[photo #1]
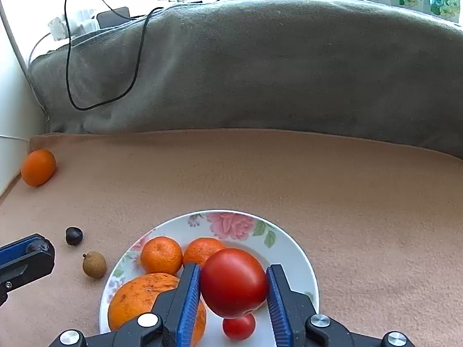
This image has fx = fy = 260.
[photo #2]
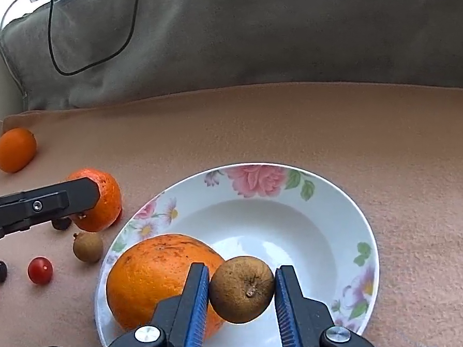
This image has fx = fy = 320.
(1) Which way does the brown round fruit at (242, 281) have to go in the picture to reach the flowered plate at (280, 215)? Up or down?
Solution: up
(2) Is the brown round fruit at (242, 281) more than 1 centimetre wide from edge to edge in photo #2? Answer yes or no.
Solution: Yes
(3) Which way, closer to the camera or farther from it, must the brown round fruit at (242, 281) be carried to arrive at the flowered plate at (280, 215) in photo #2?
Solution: farther
